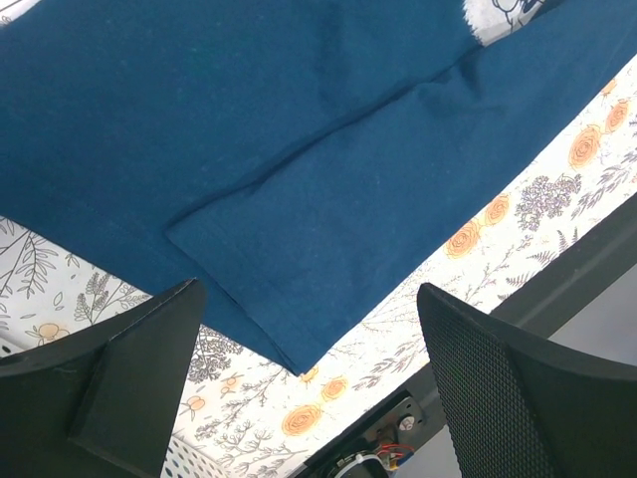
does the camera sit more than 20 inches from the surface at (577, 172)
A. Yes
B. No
B

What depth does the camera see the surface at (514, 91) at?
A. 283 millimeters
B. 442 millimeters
A

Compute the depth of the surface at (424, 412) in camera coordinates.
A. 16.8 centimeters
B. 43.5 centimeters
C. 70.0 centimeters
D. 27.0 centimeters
B

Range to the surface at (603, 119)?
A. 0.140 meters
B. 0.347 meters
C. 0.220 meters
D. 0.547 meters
B

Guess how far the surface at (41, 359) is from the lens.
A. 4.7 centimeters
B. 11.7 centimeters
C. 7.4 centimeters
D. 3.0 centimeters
C

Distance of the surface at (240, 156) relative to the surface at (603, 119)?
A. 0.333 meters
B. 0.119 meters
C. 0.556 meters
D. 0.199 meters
A

